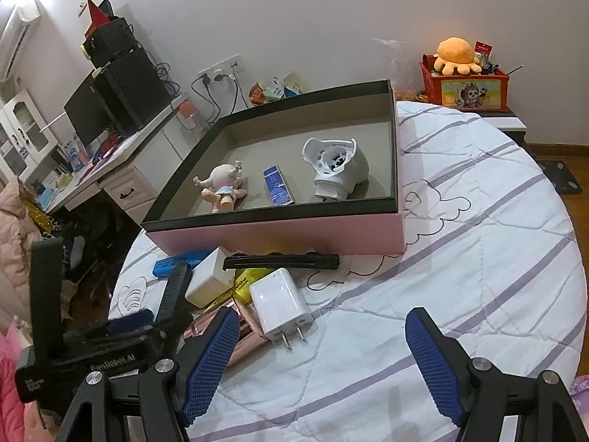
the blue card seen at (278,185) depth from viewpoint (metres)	0.282
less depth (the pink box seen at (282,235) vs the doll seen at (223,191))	pink box
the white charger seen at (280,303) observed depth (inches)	7.7
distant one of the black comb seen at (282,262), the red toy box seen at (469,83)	red toy box
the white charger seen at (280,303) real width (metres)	0.038
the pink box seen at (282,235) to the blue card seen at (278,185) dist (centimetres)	8.5
